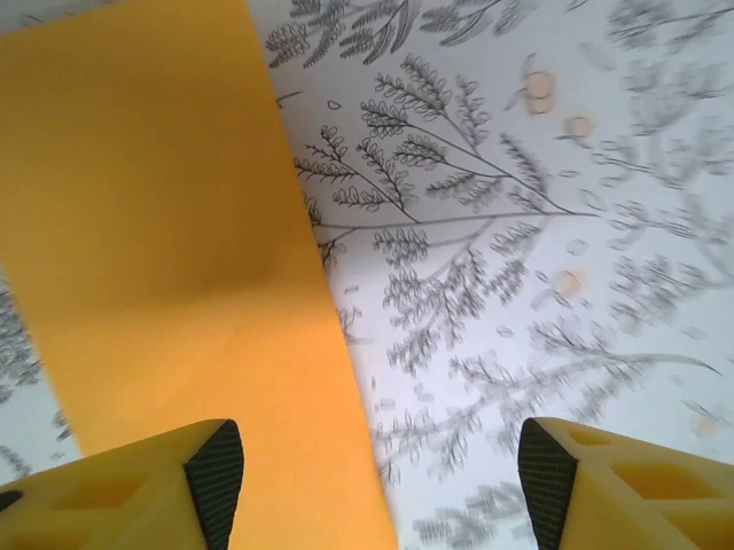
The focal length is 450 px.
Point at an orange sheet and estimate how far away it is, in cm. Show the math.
Location: (158, 257)
Endpoints: (34, 338), (317, 257)
Size in the image = √((317 − 34)² + (338 − 257)²) = 294 px
Real size ≈ 9.6 cm
Distance from the camera = focal length × real size ÷ size in the image = 450 × 9.6 ÷ 294 = 14.7 cm
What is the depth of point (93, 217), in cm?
14.0
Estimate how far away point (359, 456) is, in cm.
16.5
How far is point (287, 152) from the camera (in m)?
0.143
